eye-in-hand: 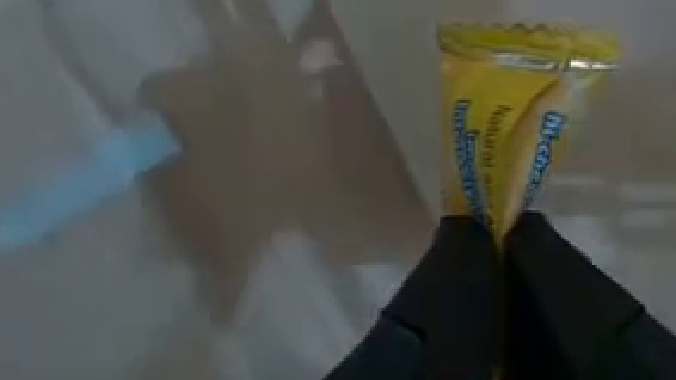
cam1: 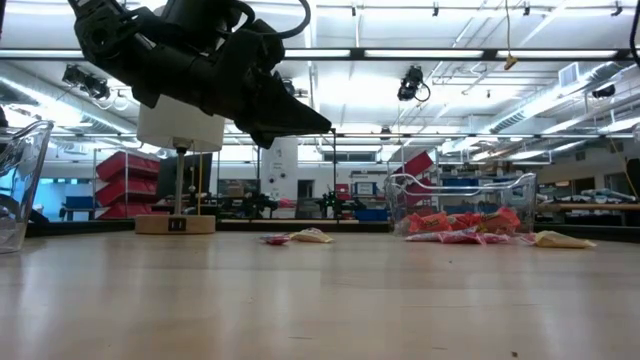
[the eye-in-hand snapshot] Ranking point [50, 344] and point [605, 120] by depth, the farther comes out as point [50, 344].
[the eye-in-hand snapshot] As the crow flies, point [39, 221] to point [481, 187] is 3.4 in.
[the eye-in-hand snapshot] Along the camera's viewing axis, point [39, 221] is 5.9 in out.
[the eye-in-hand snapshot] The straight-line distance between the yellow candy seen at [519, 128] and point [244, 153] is 2.3 in.
